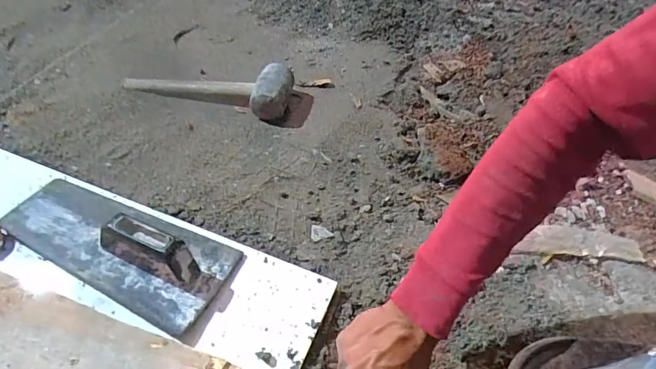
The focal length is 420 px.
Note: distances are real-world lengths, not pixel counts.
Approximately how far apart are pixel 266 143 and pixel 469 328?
0.399 meters

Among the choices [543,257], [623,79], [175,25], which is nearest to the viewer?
[623,79]

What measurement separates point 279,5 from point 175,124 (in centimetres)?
42.1

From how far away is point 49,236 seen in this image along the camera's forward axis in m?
0.526

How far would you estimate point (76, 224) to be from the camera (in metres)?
0.536

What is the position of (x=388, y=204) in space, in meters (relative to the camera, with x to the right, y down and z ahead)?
(0.088, 0.029, 0.609)

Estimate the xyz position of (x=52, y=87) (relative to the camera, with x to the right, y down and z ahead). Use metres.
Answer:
(-0.494, -0.175, 0.764)

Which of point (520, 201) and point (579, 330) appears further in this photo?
point (579, 330)

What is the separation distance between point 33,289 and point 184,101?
1.209ft

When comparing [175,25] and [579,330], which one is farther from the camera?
[175,25]

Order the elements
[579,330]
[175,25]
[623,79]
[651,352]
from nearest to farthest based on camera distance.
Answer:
1. [623,79]
2. [651,352]
3. [579,330]
4. [175,25]

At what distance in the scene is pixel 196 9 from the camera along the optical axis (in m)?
0.922

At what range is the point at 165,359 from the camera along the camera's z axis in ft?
1.429

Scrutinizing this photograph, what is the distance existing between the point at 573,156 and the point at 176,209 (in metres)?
0.488

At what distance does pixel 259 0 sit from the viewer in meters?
0.984

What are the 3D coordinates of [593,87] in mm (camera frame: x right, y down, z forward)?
(203, -74, 315)

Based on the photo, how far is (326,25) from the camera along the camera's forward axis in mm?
904

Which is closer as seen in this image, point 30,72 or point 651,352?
point 651,352

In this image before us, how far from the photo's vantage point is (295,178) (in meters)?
0.633

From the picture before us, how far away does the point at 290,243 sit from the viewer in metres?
0.562

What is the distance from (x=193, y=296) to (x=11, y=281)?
0.213m

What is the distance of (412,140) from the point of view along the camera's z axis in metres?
0.695

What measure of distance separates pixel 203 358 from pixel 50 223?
0.273 meters
